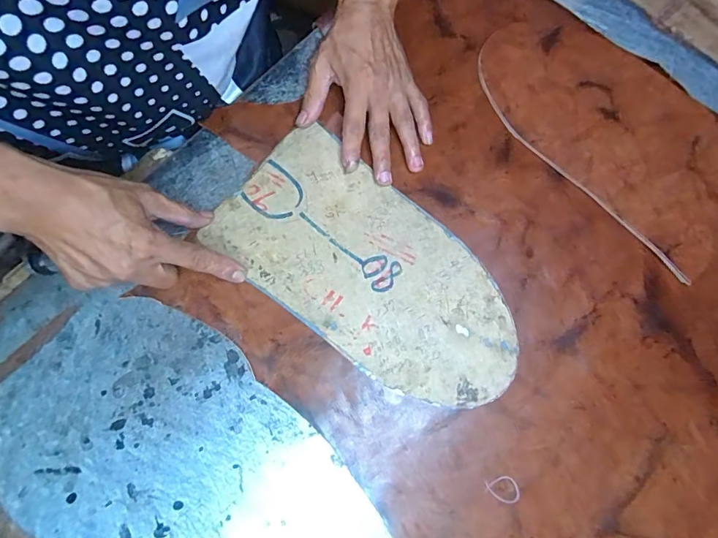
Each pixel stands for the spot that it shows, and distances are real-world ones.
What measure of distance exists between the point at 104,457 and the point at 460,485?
29.7 centimetres

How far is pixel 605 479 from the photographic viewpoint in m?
0.37

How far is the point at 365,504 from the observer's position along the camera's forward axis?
0.36 meters

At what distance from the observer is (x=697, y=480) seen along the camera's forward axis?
1.220 ft

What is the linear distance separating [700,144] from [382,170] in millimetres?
325

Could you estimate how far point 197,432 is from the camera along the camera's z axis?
0.36 meters

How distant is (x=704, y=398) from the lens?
1.270 feet

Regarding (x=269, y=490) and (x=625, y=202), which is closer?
(x=269, y=490)

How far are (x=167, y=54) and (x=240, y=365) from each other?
0.815 feet

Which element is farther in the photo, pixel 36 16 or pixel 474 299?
pixel 474 299

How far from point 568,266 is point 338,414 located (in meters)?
0.25

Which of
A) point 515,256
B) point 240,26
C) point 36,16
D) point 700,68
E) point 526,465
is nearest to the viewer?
point 36,16

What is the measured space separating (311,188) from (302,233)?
0.05 m

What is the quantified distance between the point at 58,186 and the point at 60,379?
0.546ft

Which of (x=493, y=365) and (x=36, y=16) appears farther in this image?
(x=493, y=365)

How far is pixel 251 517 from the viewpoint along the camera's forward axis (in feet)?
1.17

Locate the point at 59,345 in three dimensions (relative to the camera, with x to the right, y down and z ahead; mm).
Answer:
(-255, 65, 367)

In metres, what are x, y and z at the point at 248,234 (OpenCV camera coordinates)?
(-0.103, -0.032, 0.402)

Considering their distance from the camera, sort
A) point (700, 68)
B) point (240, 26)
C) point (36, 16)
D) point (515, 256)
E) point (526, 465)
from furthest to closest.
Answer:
point (700, 68) → point (515, 256) → point (526, 465) → point (240, 26) → point (36, 16)

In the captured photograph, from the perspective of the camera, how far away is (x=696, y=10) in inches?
18.63

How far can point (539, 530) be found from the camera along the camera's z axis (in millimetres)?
360

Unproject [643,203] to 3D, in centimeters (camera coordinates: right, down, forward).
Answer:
(27.5, -6.3, 41.7)

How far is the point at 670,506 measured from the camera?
36.6 cm
